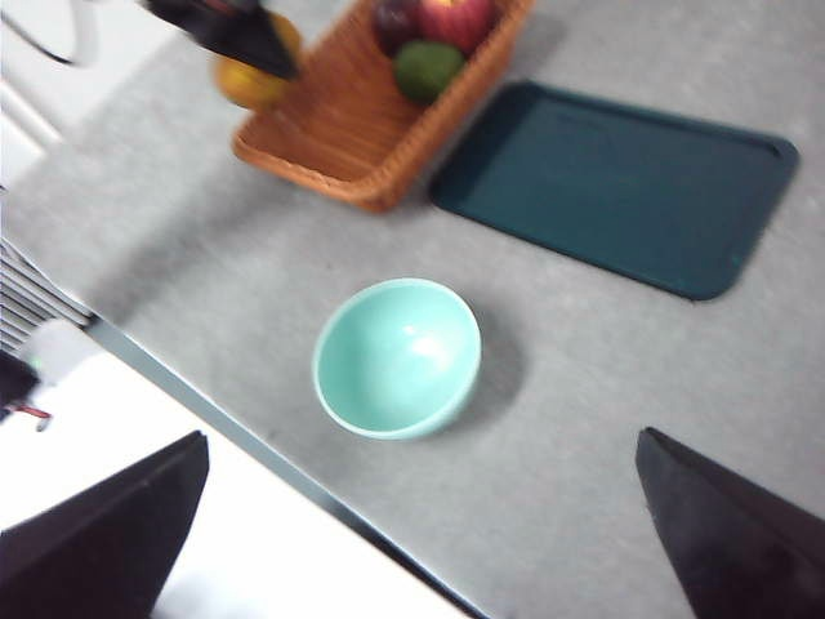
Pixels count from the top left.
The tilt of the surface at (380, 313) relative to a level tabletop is 69 deg.
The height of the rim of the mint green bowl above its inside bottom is 54 millimetres.
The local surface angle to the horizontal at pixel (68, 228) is 0 deg.
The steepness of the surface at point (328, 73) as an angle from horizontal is 72 deg.
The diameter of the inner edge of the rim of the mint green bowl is 114 millimetres.
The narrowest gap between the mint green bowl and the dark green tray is 93 millimetres.
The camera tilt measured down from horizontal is 56 deg.
